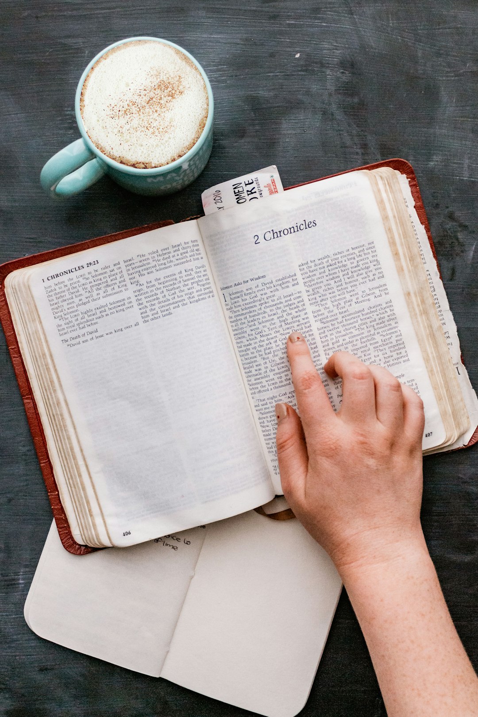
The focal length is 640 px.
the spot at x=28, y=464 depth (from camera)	19 inches
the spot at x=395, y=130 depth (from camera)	19 inches
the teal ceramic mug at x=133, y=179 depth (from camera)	16 inches
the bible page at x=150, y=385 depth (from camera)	19 inches
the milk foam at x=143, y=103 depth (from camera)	16 inches
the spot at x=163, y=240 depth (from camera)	18 inches
